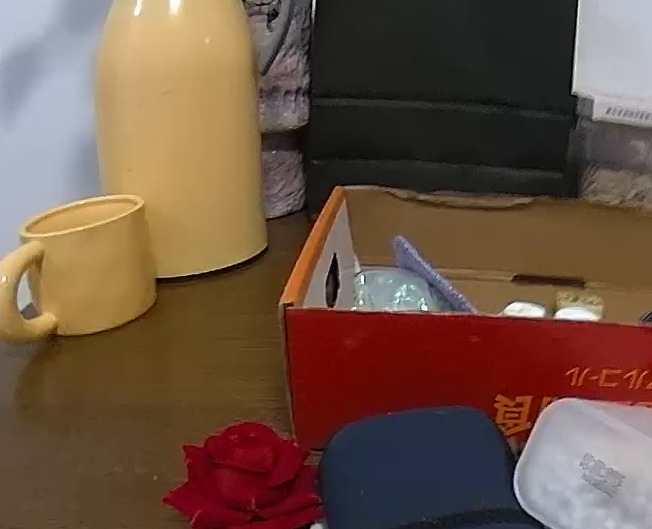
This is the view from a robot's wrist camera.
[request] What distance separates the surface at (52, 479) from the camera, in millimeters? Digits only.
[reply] 261
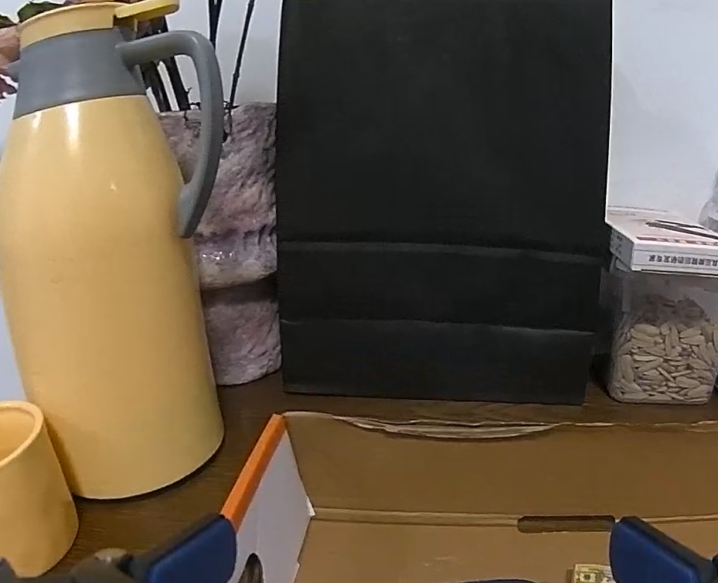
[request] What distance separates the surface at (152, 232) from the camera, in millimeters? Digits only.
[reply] 329
